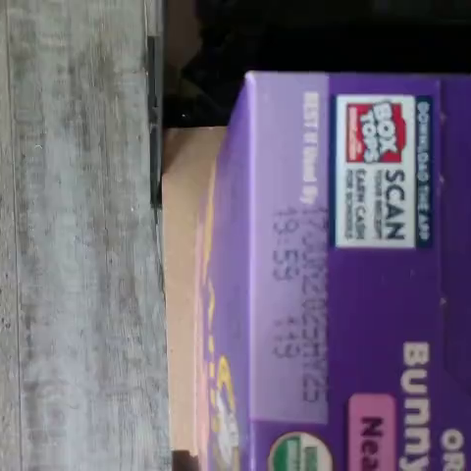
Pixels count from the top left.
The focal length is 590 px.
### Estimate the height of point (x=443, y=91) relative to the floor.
27.7 cm.

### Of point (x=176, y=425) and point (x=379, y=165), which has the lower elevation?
Point (x=176, y=425).

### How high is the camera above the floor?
37.0 cm.

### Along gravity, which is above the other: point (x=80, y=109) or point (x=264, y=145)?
Point (x=264, y=145).

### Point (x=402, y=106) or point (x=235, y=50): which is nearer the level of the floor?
Point (x=235, y=50).

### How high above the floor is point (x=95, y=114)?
0.0 cm.

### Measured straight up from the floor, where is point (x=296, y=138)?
27.6 cm.

